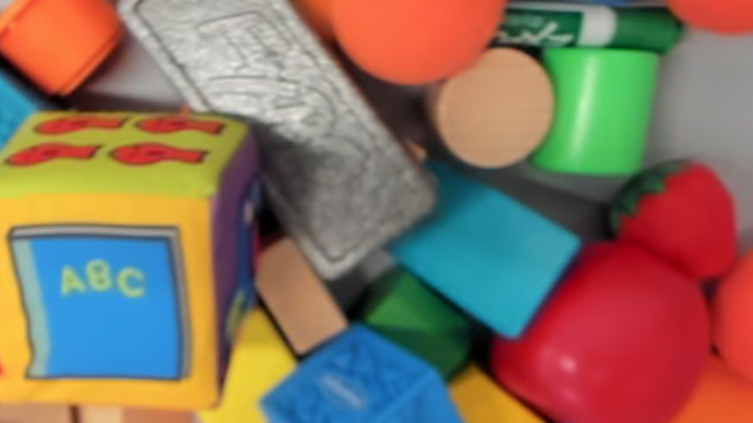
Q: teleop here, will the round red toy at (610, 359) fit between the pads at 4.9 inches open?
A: Yes
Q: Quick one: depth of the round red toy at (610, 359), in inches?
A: 12.7 inches
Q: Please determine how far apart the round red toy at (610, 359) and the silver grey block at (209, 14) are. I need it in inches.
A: 7.5 inches
